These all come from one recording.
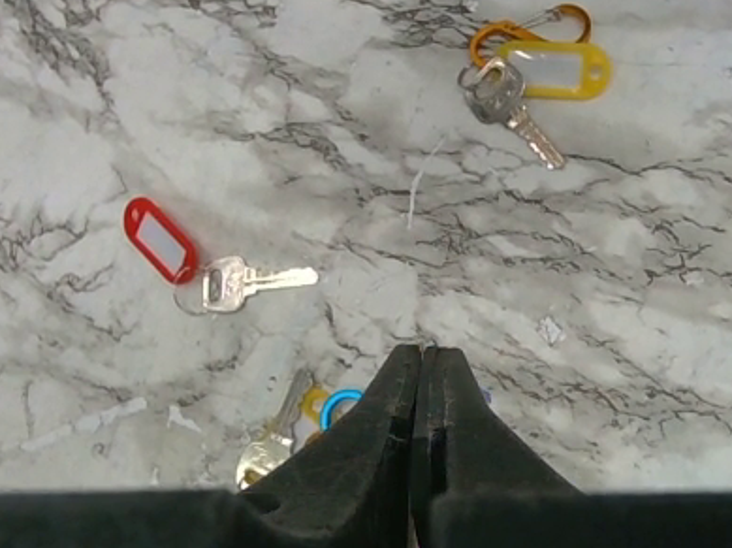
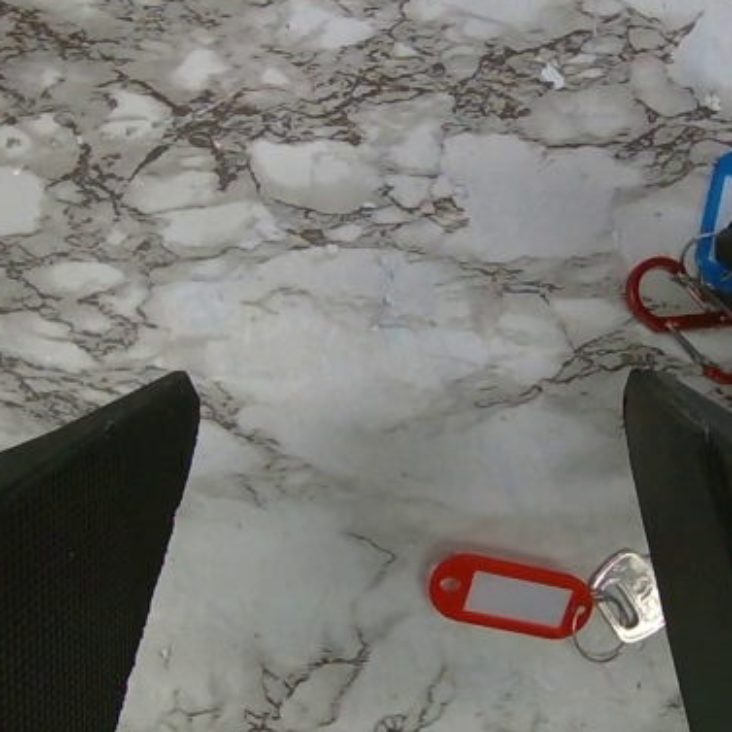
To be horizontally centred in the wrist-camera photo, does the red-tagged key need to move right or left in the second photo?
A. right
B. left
B
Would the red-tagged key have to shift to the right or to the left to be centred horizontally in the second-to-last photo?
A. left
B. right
B
